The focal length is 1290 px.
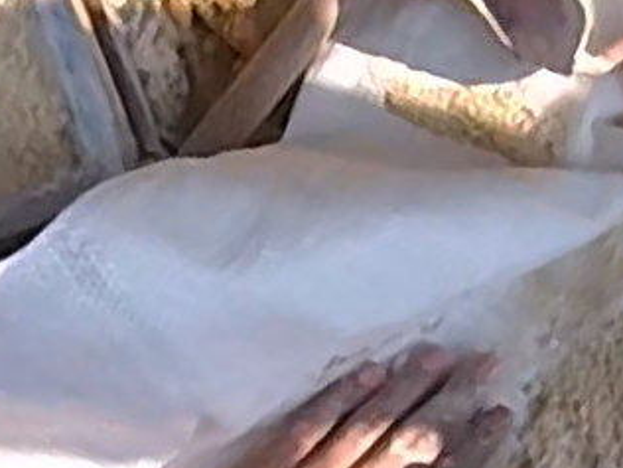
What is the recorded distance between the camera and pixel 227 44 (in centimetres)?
60.1

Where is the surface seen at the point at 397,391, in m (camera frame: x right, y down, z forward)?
(0.037, 0.069, 0.561)

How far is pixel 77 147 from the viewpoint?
18.54 inches

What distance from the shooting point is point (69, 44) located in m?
0.48

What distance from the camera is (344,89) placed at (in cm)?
57.4

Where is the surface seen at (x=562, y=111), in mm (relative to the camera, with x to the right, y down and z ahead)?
(110, -54, 558)

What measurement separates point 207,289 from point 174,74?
0.19m

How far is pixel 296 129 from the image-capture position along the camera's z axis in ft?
1.89

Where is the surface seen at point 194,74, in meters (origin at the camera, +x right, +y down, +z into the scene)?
(-0.054, -0.074, 0.606)

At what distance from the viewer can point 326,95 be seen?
575 millimetres

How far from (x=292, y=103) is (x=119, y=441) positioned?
0.557 ft

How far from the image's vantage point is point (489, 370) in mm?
564

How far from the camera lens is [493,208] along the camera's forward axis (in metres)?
0.50

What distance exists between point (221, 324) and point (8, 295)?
7.3cm

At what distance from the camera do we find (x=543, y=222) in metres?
0.51

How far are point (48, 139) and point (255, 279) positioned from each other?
0.10m

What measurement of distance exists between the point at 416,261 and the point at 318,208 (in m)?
0.05
